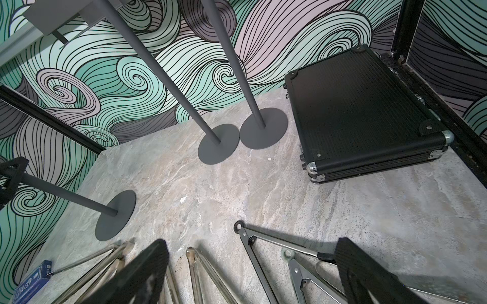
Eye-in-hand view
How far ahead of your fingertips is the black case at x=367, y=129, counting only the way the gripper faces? about 8.9 inches
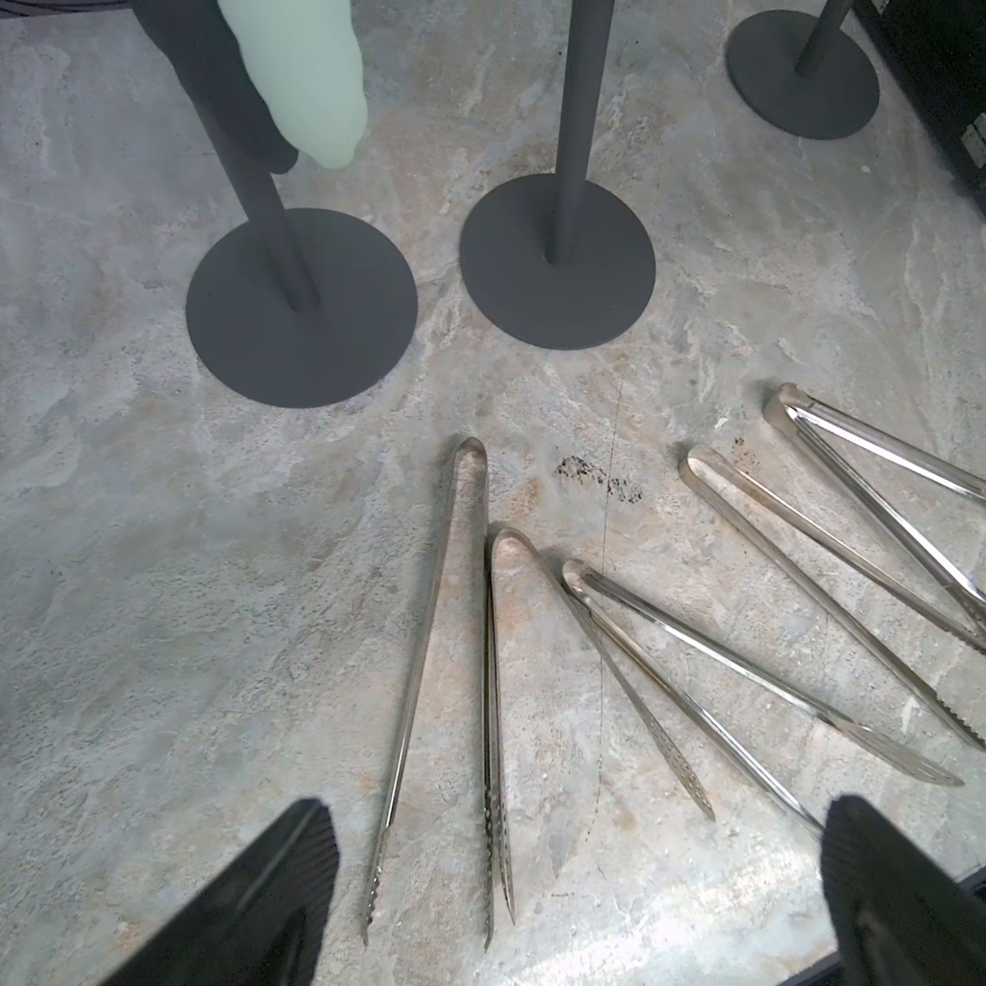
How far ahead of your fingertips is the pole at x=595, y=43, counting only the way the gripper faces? about 10.1 inches
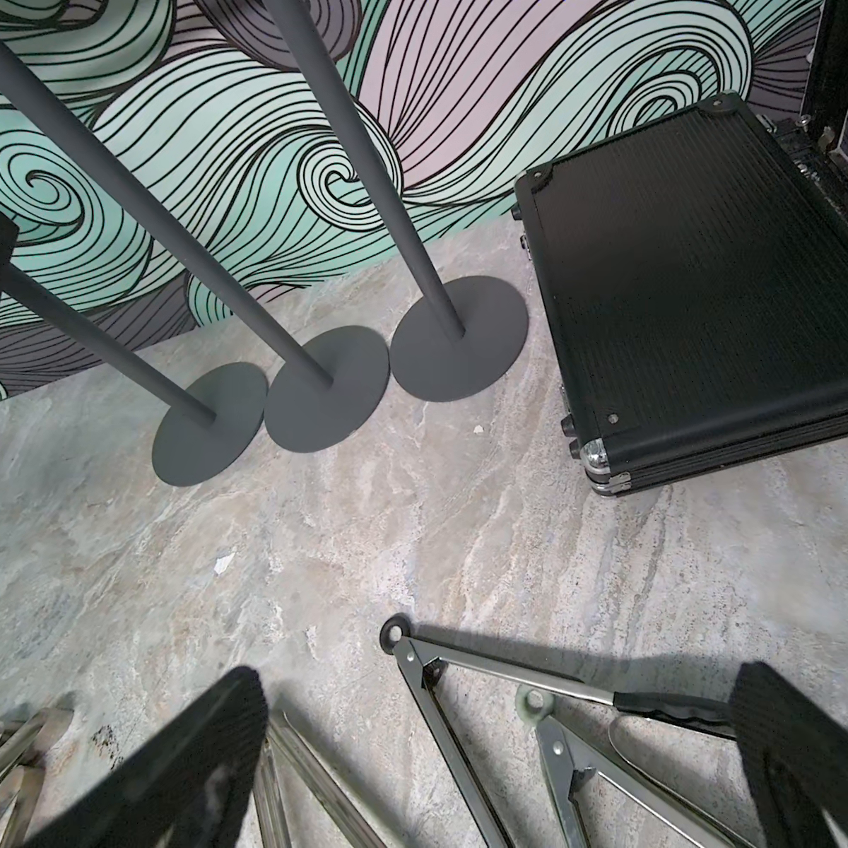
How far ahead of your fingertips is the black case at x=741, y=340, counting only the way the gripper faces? about 9.2 inches
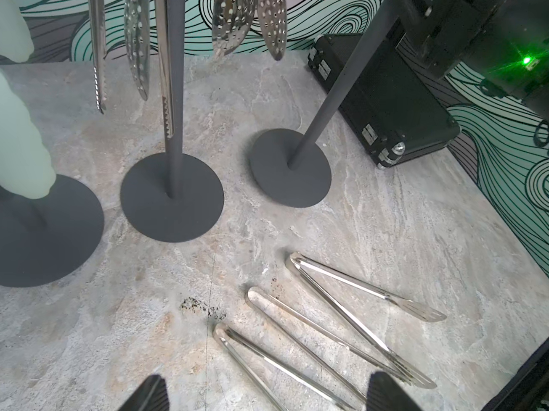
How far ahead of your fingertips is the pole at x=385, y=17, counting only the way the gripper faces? about 10.1 inches
